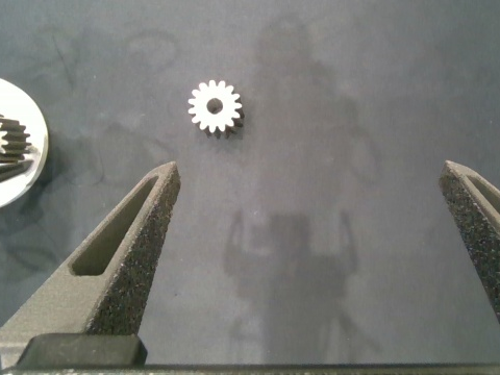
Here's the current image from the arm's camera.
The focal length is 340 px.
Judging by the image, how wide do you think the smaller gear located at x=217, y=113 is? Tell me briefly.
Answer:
The breadth of the smaller gear located at x=217, y=113 is about 4.6 centimeters.
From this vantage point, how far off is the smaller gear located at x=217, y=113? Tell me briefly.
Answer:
The camera is separated from the smaller gear located at x=217, y=113 by 33.6 centimeters.
